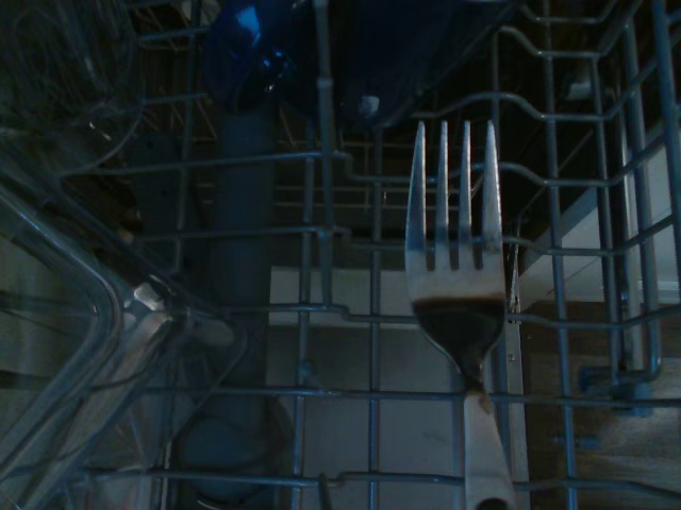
camera proximity pixel column 295, row 473 vs pixel column 236, row 91 = Pixel column 236, row 91.
